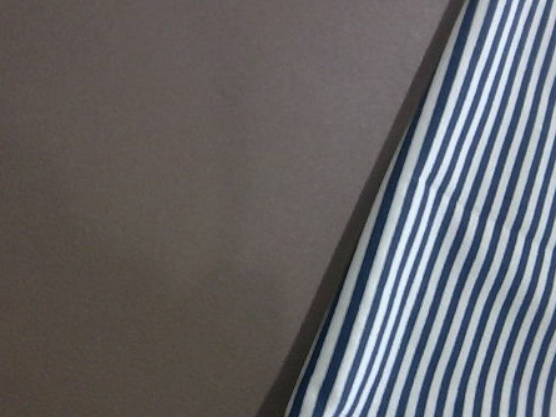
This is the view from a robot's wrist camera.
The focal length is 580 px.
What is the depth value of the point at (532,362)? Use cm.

20 cm

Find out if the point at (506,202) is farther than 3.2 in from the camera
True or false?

true

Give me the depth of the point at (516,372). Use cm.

20 cm

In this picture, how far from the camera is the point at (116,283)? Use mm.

153 mm

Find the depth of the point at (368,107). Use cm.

18 cm

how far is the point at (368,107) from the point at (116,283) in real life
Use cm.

9 cm

